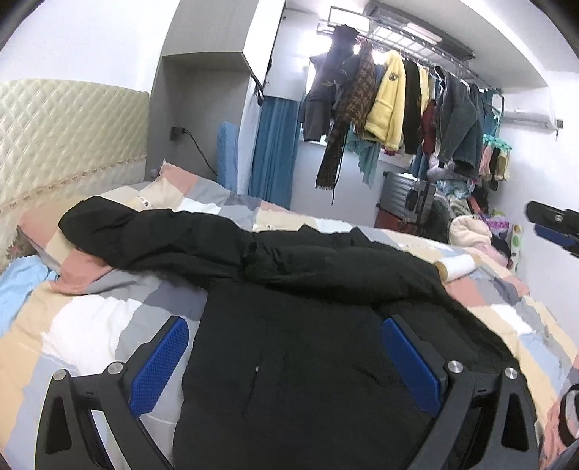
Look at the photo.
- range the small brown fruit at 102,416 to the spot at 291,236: not in frame
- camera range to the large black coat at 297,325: 0.32 meters
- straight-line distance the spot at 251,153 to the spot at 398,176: 1.40 meters
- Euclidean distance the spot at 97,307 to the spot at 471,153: 2.10 meters
